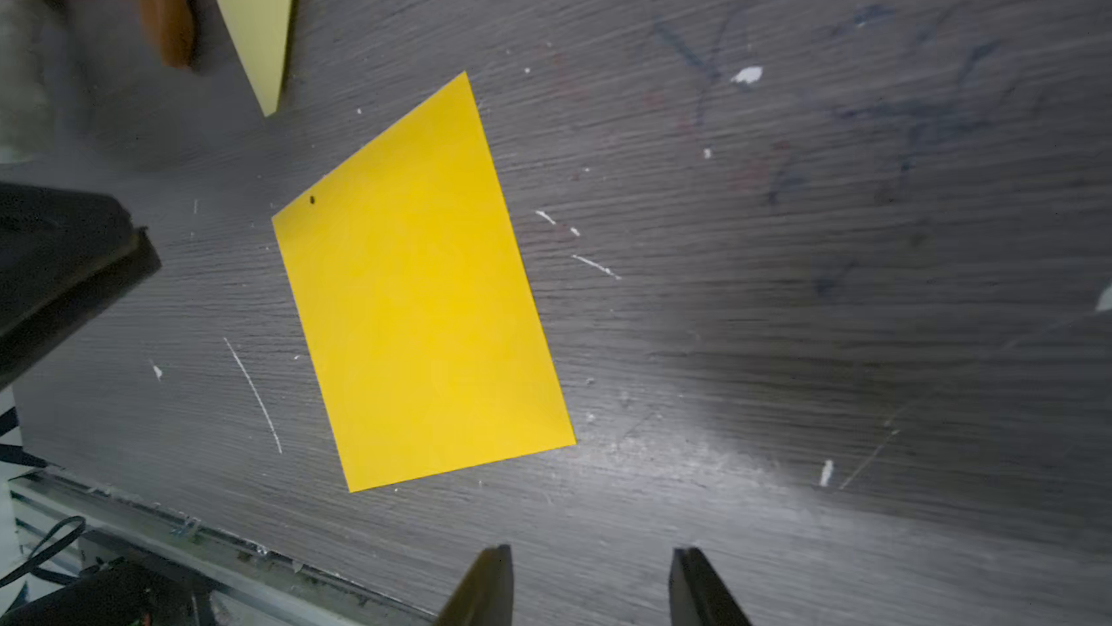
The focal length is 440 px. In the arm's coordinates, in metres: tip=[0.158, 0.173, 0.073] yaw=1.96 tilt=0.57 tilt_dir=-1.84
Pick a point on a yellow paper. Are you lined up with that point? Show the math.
Yellow paper: pixel (431, 358)
Spot straight below the gripper: (690, 449)
Gap right in the picture ~ -0.120 m
Gap up in the picture ~ 0.020 m
Picture right, in the arm's axes = (cos(yaw), sin(yaw)) = (cos(1.96), sin(1.96)) = (-0.379, 0.925)
Picture up, in the arm's axes = (-sin(yaw), cos(yaw)) = (-0.925, -0.379)
Move = gap right * picture right + gap up * picture up = -0.120 * (-0.379, 0.925) + 0.020 * (-0.925, -0.379) = (0.027, -0.119) m
Target = tip + move = (0.158, 0.173) + (0.027, -0.119) = (0.185, 0.054) m
Distance to move = sqrt(0.027**2 + (-0.119)**2) = 0.122 m
Lined up (within 0.02 m)? 0.122 >= 0.02, so no
